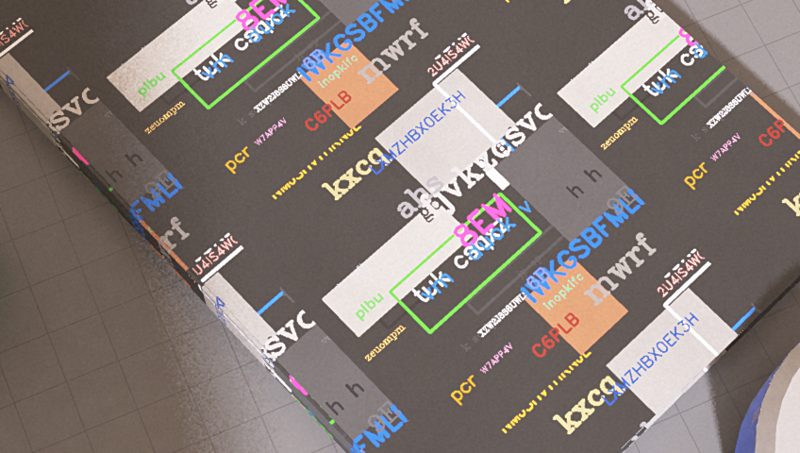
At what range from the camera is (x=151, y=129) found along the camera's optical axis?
1.508 ft

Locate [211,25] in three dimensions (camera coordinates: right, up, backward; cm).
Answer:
(-5.3, 5.7, -47.2)

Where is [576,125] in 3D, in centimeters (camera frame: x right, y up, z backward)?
(4.9, 2.8, -46.3)

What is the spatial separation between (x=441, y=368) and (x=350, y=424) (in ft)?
0.09

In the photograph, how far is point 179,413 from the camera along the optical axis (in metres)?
0.45

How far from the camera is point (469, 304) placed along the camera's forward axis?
1.455ft

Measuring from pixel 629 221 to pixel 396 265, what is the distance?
0.06m

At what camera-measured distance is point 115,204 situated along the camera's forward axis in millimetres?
462

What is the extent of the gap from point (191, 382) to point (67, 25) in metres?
0.11

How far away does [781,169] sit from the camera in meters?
0.46

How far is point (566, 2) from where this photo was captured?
476mm

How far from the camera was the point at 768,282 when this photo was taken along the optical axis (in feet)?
1.47

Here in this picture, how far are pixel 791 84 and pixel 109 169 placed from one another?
19.6 cm

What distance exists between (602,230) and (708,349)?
42 millimetres

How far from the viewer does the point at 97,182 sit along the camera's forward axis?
461 millimetres

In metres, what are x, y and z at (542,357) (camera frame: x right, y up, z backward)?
(0.037, -0.034, -0.439)

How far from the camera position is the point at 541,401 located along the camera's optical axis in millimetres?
434

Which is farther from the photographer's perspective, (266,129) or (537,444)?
(266,129)
